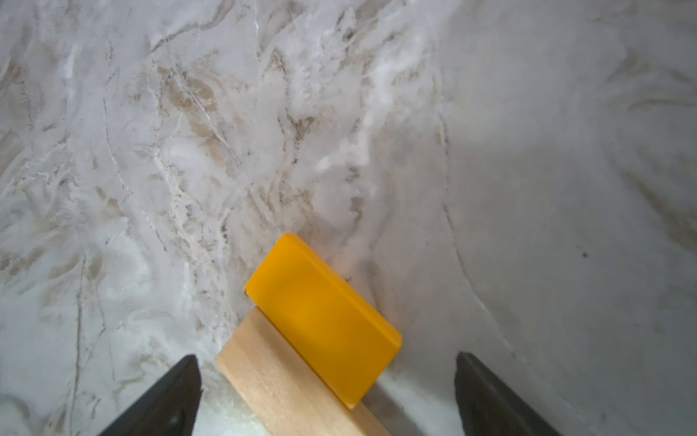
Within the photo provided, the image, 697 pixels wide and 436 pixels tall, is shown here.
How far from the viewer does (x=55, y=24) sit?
17.3cm

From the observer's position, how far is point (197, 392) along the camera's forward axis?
0.093m

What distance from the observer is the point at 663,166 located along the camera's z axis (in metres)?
0.103

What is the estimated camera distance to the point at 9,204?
0.552 ft

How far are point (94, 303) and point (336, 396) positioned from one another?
0.144 meters

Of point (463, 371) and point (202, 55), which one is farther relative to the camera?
point (202, 55)

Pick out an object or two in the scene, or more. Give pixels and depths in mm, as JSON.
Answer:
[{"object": "plain wood block", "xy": [303, 394], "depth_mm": 106}, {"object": "short orange block", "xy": [321, 320], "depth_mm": 106}]

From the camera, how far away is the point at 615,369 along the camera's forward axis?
0.326ft

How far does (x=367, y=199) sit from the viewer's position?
0.122 meters

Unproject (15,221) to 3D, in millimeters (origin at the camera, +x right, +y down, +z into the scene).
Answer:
(-214, 2, 166)

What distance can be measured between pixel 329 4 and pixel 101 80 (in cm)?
14.6

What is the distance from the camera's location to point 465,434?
91 millimetres

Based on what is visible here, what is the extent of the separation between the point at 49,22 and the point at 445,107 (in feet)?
0.867

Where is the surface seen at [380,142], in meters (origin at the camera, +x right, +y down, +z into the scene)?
(0.013, -0.031, 0.123)

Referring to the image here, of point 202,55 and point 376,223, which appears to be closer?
point 376,223

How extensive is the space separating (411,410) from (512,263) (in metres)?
0.064

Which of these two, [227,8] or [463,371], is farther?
[227,8]

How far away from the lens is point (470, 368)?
3.48 inches
